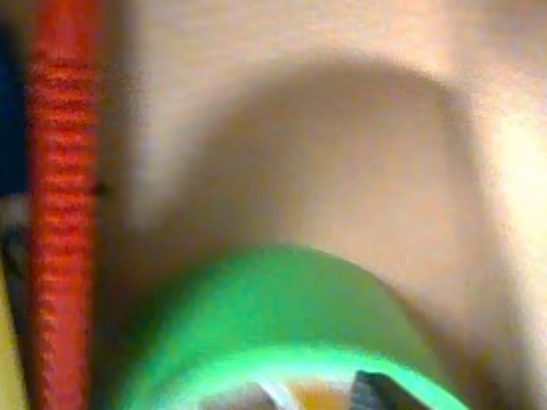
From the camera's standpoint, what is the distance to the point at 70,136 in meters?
0.12

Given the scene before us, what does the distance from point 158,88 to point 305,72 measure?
3.5cm

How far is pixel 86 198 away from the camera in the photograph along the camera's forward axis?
128mm

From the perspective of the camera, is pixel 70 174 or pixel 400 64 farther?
pixel 400 64

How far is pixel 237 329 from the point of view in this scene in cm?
13.2

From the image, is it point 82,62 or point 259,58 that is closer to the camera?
point 82,62

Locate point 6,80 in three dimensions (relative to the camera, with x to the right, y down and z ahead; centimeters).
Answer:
(-5.8, -2.7, 13.2)

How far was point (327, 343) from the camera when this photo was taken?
0.13m

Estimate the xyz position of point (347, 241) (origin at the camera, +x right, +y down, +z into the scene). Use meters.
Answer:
(0.018, 0.009, 0.171)

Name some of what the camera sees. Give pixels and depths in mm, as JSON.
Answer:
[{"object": "green tape roll", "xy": [273, 337], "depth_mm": 128}, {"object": "red ribbed stick", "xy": [62, 168], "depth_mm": 124}]

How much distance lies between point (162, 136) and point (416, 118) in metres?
0.06

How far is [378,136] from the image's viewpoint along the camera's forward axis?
16.3 centimetres

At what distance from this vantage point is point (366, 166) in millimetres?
165

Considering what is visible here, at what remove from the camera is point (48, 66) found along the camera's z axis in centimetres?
12.1

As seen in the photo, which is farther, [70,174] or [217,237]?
[217,237]

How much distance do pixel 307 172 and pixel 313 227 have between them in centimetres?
1.5

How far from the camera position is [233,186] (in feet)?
0.53

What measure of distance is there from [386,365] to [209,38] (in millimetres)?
80
